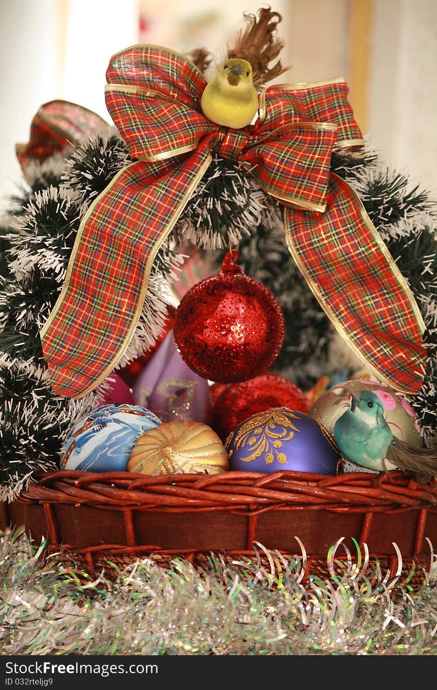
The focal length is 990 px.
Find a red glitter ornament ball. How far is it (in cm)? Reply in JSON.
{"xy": [229, 325], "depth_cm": 71.7}
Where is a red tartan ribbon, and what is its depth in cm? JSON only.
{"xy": [171, 183], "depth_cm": 67.5}
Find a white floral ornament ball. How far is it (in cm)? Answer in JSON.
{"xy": [389, 401], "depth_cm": 70.2}
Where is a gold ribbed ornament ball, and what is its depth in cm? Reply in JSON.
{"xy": [179, 450], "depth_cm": 64.7}
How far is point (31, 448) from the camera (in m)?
0.675
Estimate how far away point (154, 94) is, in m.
0.681
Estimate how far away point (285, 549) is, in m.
0.629
